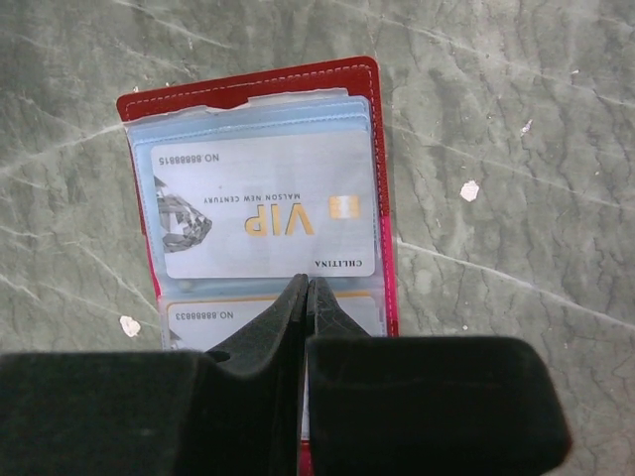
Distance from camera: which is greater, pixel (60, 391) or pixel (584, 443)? pixel (584, 443)
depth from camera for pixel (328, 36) about 5.8 inches
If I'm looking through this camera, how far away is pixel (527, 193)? about 5.8 inches
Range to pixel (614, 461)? about 6.2 inches
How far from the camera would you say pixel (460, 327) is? about 6.2 inches
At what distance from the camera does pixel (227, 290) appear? about 6.3 inches
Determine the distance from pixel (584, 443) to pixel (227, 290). about 6.3 inches
